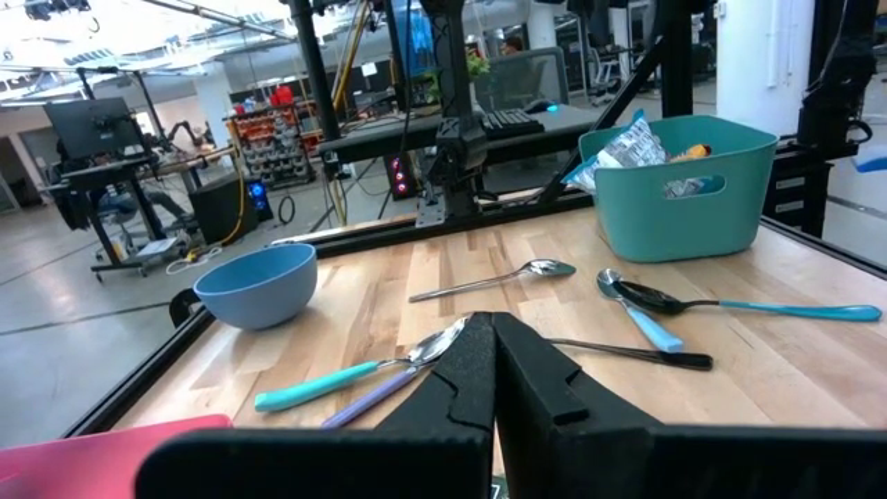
Determine whether the monitor at (97, 129) is narrower than 0.9 m. True or false?
Answer: true
Looking at this photo, what's the depth of the monitor at (97, 129), in meters? A rough figure will do. Leave out the unit.
Answer: 3.1
